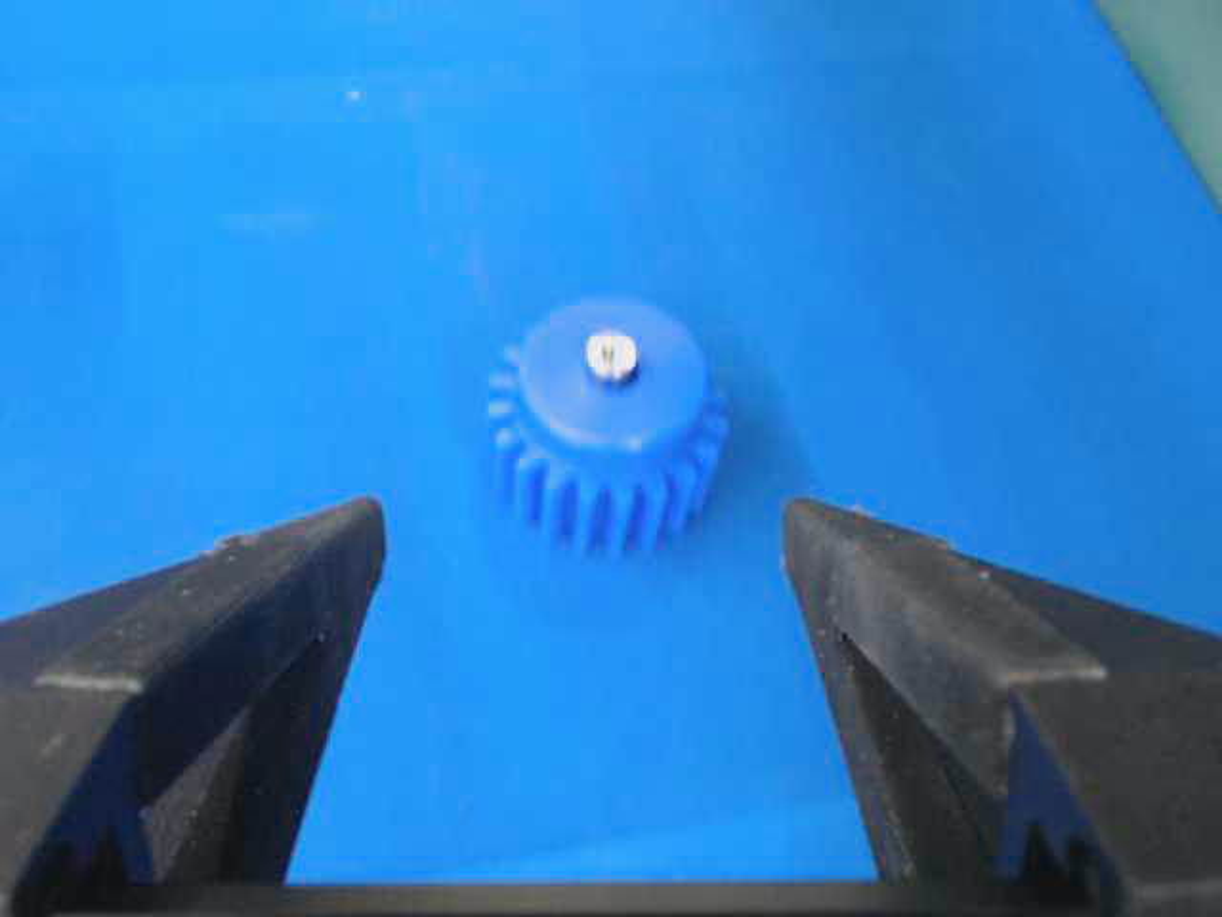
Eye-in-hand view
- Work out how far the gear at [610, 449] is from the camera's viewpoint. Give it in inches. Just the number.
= 12.0
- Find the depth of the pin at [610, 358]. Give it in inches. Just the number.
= 12.3
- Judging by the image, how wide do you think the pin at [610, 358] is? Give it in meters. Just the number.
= 0.014
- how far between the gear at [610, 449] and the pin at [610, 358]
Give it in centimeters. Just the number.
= 2.5
